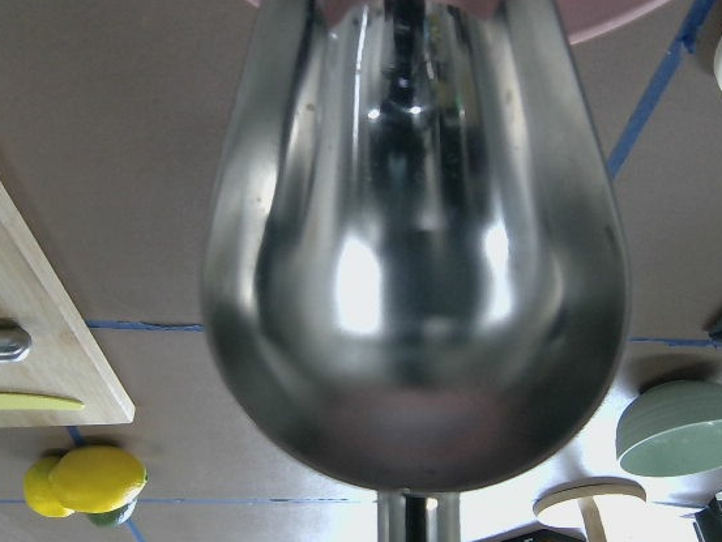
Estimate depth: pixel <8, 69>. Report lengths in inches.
The depth is 11.4 in.
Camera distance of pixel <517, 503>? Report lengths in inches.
Pixel <517, 503> sits about 32.8 in away.
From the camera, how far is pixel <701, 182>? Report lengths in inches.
Close to 14.4 in.
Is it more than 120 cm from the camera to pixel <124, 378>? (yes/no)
no
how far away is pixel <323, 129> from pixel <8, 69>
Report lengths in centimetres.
26.4 cm or so.
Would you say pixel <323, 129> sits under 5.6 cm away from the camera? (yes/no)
no
